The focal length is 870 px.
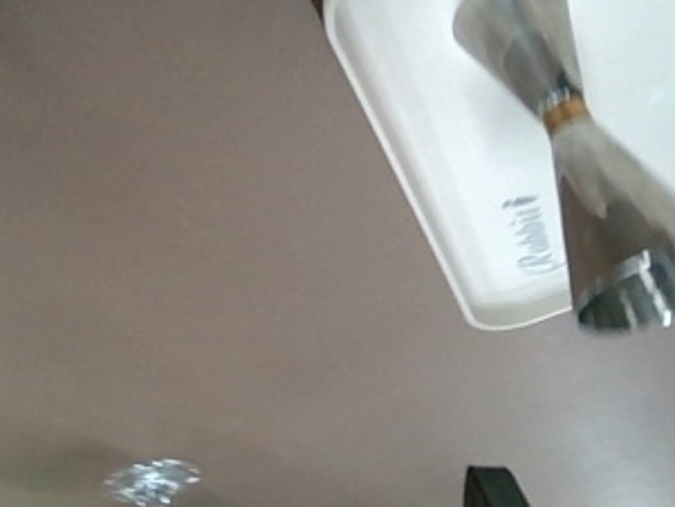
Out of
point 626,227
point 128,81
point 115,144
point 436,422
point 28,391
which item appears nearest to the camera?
point 626,227

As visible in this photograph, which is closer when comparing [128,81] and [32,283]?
[128,81]

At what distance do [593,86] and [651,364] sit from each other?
35.3cm

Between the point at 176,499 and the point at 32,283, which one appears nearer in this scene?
the point at 32,283

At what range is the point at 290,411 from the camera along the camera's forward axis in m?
0.57

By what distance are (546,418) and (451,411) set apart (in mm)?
102

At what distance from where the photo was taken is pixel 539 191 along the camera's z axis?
1.353 ft

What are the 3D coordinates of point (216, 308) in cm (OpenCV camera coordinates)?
(-6.1, 2.7, 43.6)

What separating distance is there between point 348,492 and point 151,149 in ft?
1.62

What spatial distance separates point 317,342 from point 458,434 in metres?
0.23

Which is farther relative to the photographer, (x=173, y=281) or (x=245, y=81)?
(x=173, y=281)

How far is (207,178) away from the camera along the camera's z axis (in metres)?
0.35

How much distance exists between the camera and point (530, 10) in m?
0.29

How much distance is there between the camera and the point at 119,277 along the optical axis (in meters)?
0.39

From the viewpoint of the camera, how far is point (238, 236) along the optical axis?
15.26 inches

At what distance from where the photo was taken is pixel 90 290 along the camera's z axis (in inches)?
15.54

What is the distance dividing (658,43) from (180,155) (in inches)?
7.49

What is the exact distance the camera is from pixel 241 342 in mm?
473

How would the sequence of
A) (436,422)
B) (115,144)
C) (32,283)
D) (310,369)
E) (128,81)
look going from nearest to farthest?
(128,81), (115,144), (32,283), (310,369), (436,422)

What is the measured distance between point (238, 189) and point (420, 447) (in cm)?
39.1

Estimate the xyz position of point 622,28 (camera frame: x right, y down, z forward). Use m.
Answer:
(0.106, -0.085, 0.329)

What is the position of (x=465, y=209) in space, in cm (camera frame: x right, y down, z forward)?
(5.8, -2.1, 40.8)

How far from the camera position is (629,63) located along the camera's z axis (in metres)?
0.35
